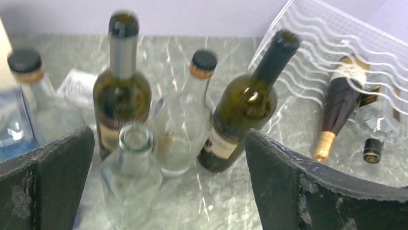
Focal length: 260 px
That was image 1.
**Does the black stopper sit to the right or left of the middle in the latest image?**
Left.

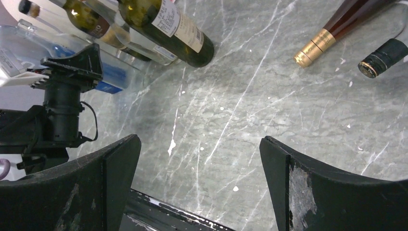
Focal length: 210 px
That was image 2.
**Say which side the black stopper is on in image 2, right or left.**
Right.

